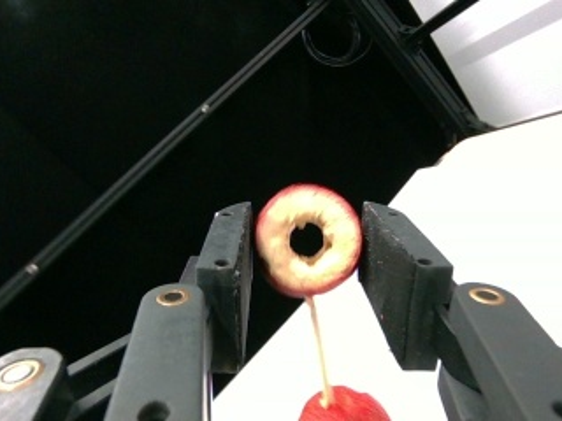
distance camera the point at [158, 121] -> 134.3 cm
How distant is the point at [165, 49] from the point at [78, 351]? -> 108.1 cm
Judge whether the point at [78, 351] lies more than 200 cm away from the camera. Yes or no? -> no
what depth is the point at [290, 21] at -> 151.7 cm
